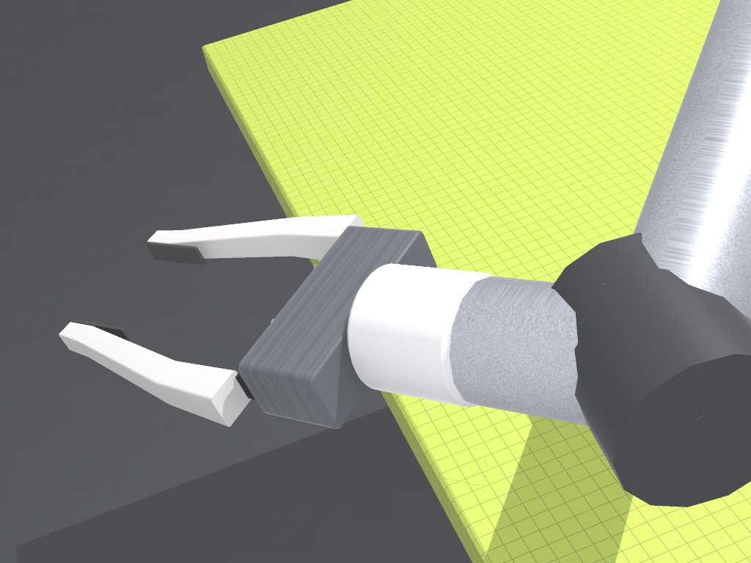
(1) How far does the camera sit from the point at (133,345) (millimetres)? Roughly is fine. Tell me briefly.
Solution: 468 mm, roughly.
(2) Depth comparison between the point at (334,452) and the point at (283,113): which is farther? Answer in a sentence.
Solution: The point at (334,452) sits farther back.
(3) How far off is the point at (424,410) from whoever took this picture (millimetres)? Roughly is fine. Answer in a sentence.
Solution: Its depth is about 573 mm.
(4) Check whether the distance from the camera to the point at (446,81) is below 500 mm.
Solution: No.
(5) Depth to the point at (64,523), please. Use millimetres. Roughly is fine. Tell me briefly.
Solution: Estimated at 1451 mm.
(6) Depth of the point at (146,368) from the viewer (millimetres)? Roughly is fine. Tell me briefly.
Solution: About 450 mm.
